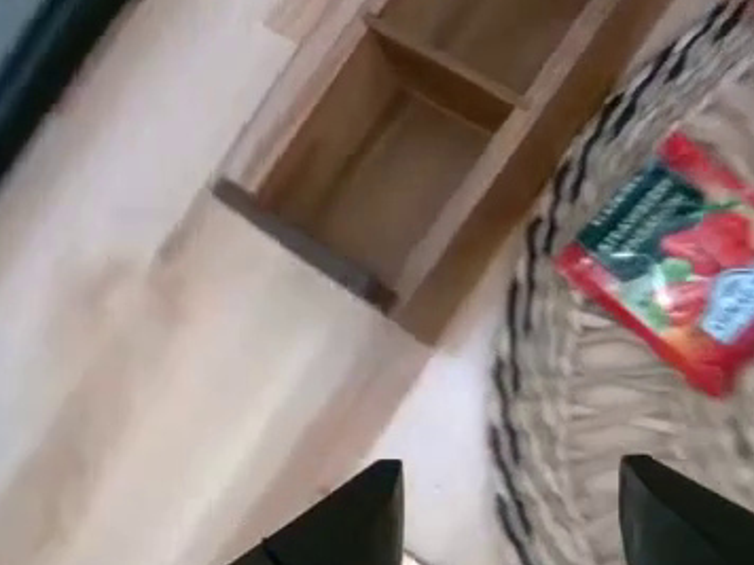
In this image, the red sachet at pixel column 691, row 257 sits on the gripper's right.
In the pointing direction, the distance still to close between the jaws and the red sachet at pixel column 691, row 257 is 13.9 cm.
